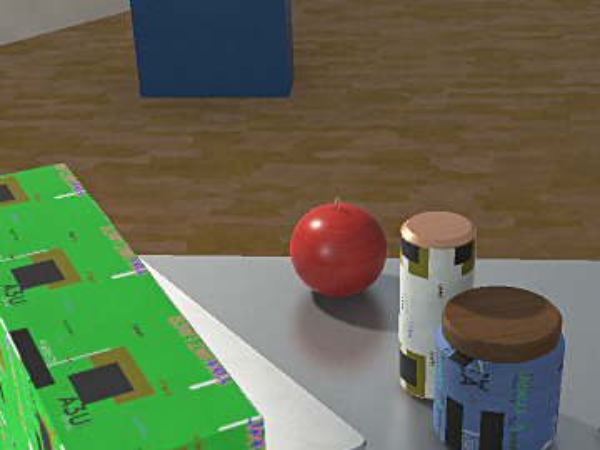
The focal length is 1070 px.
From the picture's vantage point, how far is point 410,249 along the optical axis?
73.8cm

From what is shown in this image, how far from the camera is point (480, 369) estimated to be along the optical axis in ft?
2.247

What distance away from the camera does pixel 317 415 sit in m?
0.755

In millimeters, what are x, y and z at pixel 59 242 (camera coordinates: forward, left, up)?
(380, 86, -6)

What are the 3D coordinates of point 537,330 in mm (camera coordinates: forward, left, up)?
(689, -154, -69)

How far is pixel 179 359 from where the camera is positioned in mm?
310

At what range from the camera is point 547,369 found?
68.8 centimetres

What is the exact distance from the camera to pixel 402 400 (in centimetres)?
78.8

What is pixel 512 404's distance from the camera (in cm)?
69.0

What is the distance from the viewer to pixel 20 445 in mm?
370
